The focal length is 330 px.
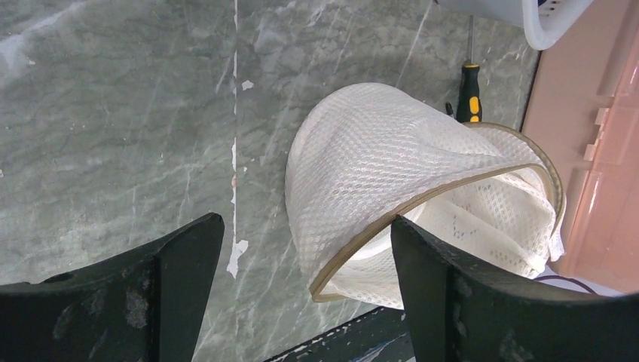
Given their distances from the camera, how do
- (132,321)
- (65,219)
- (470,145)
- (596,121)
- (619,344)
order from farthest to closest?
(596,121)
(470,145)
(65,219)
(132,321)
(619,344)

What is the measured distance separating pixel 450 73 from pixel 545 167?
149 mm

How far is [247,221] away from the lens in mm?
258

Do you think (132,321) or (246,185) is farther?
(246,185)

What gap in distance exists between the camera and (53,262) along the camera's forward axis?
0.616 ft

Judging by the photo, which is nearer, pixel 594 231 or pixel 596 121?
pixel 596 121

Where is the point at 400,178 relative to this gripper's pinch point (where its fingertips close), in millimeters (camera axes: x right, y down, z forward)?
(50, -20, 26)

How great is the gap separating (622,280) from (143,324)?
573mm

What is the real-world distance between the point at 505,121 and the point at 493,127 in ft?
0.67

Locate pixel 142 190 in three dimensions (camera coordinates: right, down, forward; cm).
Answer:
(-11.2, 0.5, 20.5)

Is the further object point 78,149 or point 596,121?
point 596,121

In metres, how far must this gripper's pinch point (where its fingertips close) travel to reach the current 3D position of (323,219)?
0.03

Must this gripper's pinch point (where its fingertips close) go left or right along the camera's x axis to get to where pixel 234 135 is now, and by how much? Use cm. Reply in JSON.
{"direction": "left", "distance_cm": 5.4}

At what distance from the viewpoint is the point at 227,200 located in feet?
0.80

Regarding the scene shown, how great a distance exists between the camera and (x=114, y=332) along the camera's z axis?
7.1 cm

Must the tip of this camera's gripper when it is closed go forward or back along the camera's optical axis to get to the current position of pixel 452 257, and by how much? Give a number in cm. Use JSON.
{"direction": "back", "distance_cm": 5.6}

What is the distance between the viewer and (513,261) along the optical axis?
0.778ft

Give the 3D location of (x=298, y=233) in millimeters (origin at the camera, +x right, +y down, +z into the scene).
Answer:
(-12, 30, 193)

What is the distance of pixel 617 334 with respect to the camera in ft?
0.13

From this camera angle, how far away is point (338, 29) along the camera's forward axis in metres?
0.26

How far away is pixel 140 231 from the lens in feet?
0.69

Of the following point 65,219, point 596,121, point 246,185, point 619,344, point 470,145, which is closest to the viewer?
point 619,344

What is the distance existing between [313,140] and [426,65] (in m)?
0.17

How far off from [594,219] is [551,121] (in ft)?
0.47

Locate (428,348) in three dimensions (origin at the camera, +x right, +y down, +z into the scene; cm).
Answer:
(3.4, 5.1, 9.9)

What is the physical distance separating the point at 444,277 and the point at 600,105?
46.9 cm

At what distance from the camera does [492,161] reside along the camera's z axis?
19.7 cm
